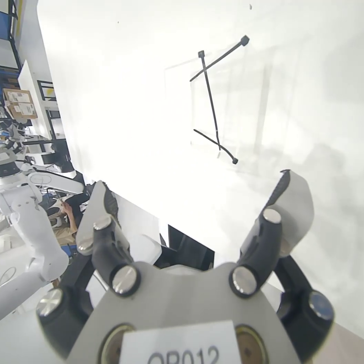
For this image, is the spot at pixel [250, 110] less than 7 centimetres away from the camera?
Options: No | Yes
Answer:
No
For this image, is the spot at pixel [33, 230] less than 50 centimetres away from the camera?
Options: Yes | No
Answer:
No
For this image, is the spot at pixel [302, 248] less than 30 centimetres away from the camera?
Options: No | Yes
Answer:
Yes
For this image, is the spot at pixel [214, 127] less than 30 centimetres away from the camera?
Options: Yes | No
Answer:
Yes
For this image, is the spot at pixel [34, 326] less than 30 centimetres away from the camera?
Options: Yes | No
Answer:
No
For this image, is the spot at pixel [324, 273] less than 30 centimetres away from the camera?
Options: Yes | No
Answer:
Yes
